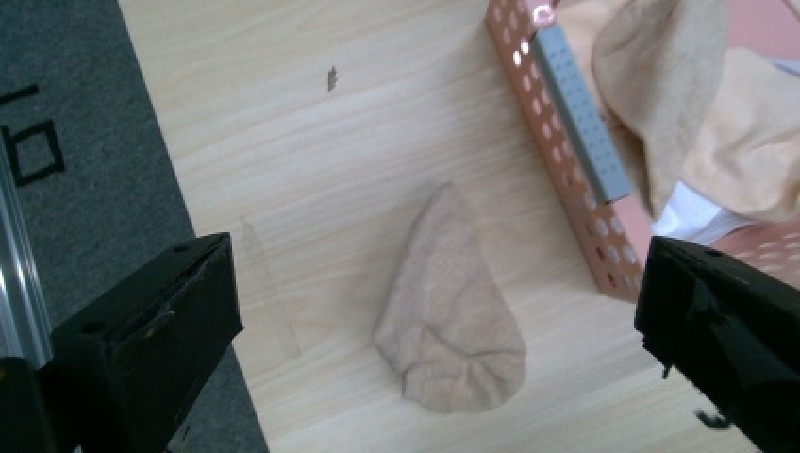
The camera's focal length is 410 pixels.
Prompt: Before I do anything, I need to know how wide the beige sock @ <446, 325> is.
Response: 78 mm

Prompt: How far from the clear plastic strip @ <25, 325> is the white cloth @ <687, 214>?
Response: 1150 mm

